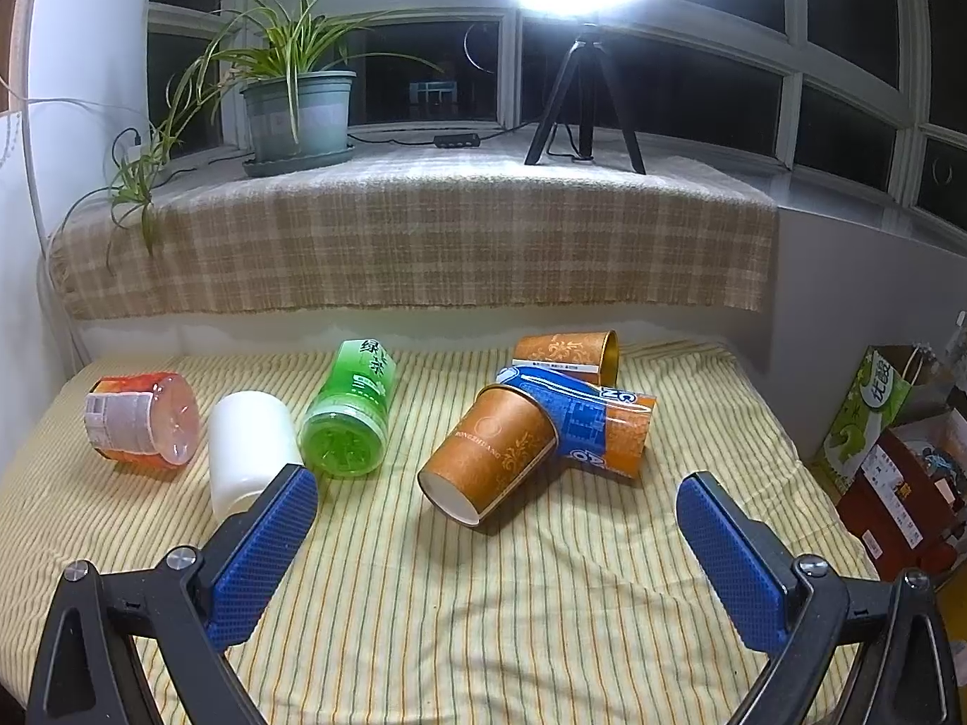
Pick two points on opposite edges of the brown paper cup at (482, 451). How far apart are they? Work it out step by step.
Real size: about 5.6 cm
Endpoints: (457, 425), (516, 485)
Size in pixels = sqrt((516 - 457)^2 + (485 - 425)^2) = 84 px
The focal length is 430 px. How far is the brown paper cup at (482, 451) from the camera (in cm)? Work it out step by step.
Depth = focal length * real size / size in pixels = 430 * 5.6 / 84 = 28.7 cm
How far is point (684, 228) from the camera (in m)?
0.40
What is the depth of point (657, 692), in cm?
17.0
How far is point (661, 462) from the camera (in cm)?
32.9
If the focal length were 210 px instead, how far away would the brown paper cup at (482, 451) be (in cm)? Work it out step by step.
Depth = focal length * real size / size in pixels = 210 * 5.6 / 84 = 14.0 cm
